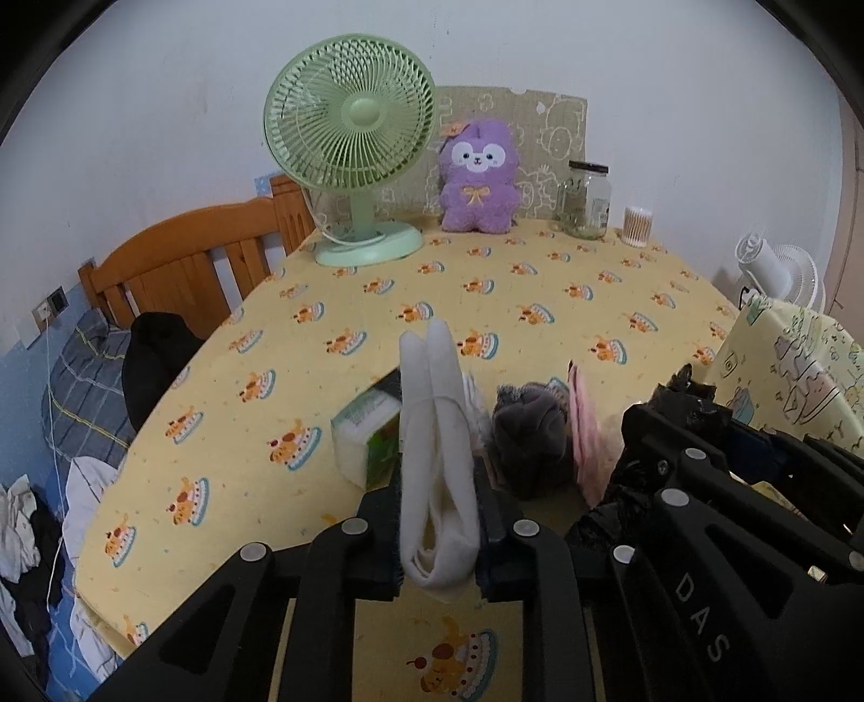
Q: Would a sticker reading 'bigger of the pair' be misplaced if it went on the purple plush toy @ [478, 162] rather than the white soft roll @ [439, 522]?
A. yes
B. no
A: B. no
Q: Would you advise leaving a bigger empty area for the purple plush toy @ [478, 162] than for the white soft roll @ [439, 522] on a desk?
A. no
B. yes
A: B. yes
Q: Which has less clearance from the photo's top edge, the purple plush toy @ [478, 162] or the white soft roll @ [439, 522]?
A. the white soft roll
B. the purple plush toy
A: B. the purple plush toy
Q: If you scatter-plot the objects' pixel coordinates on matplotlib's default y-up axes without inverting them, which of the white soft roll @ [439, 522] or the purple plush toy @ [478, 162] is plotted higher?
A. the white soft roll
B. the purple plush toy
A: A. the white soft roll
